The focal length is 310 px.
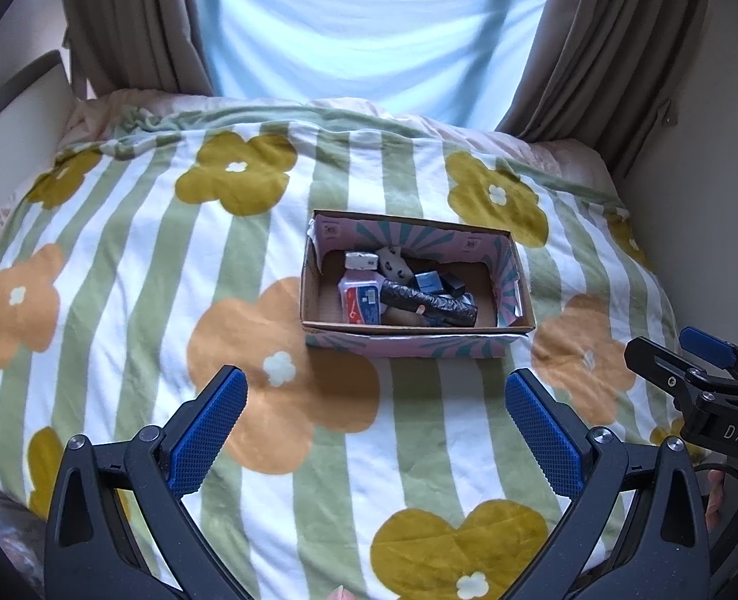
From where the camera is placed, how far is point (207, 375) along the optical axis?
0.378 m

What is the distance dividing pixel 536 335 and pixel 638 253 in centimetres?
57.8

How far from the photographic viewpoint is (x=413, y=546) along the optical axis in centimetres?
28.5

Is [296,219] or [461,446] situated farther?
[296,219]

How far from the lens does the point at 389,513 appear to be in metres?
0.319

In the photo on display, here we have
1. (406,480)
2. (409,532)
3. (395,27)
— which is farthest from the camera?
(395,27)

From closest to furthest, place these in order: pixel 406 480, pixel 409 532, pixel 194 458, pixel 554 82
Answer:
pixel 194 458, pixel 409 532, pixel 406 480, pixel 554 82

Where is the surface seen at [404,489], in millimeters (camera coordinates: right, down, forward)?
(45, 249, 347)

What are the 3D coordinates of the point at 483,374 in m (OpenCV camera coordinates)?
(0.179, 0.120, 0.452)

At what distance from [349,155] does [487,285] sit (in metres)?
0.395

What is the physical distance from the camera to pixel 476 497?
13.50 inches

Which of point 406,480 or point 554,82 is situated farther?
point 554,82

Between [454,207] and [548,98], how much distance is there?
0.563 m

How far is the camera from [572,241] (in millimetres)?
565

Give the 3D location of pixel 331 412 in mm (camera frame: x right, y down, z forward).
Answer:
(-51, 152, 395)

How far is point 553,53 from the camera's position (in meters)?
0.525

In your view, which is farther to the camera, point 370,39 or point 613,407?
point 370,39

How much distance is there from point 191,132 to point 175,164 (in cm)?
11.3

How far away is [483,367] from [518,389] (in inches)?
15.28

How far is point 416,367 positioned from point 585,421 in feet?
1.069

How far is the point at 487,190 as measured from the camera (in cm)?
60.7

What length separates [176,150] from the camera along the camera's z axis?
569mm

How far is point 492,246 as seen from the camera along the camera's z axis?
1.589ft
